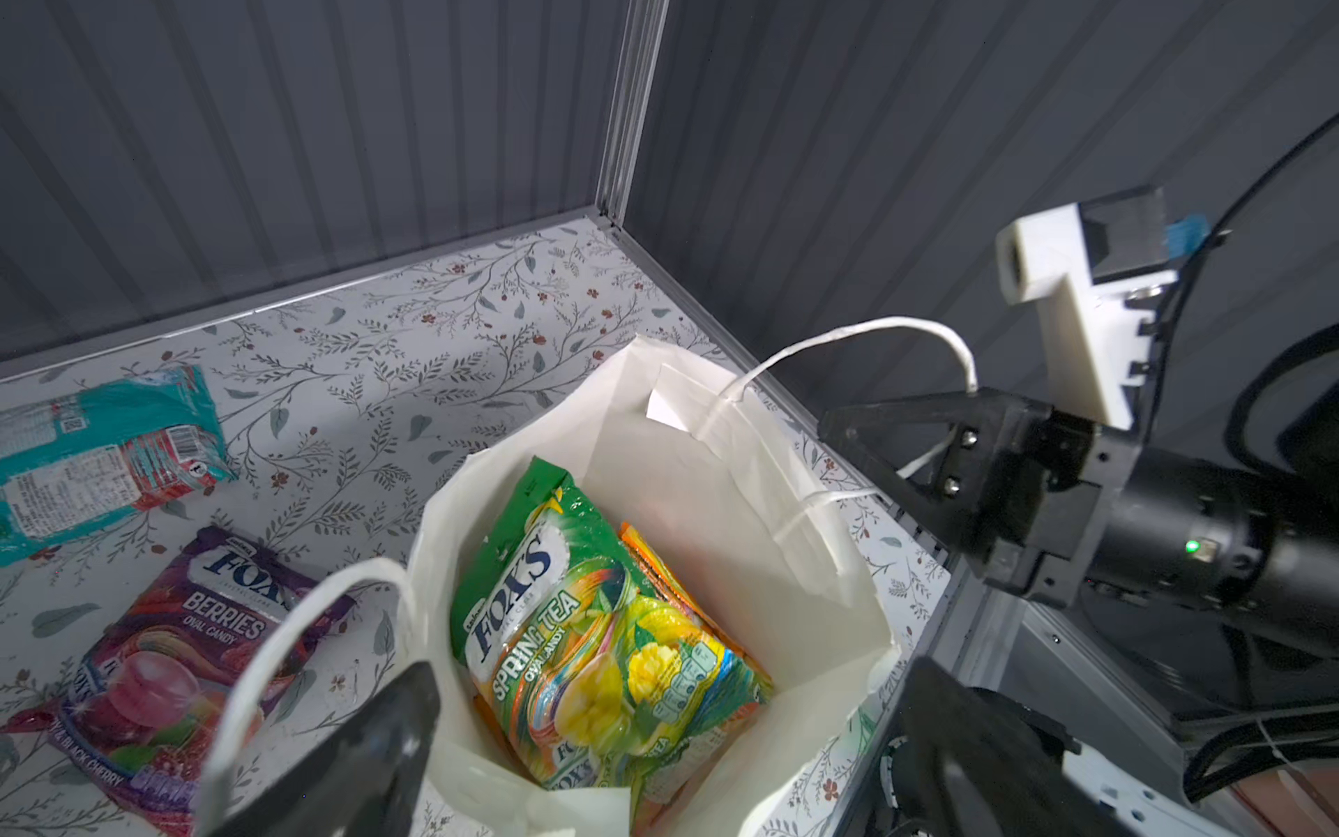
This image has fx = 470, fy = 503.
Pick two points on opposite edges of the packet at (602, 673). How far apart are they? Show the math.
True size ≈ 17.6 cm
Opposite edges: (481, 548), (701, 774)
Size in pixels = √((701 - 481)² + (774 - 548)²) = 315 px
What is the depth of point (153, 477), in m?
0.37
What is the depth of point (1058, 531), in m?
0.17
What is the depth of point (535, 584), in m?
0.25
